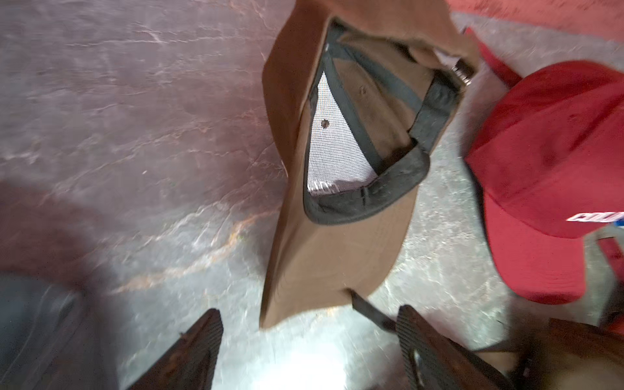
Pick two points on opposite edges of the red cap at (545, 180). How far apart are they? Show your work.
Actual size ≈ 25.9 cm
Edges: (545, 68), (545, 303)
Apparent size = 303 − 68 = 235 px
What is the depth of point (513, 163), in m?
0.234
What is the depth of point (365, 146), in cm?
24.1
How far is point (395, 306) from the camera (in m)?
0.228
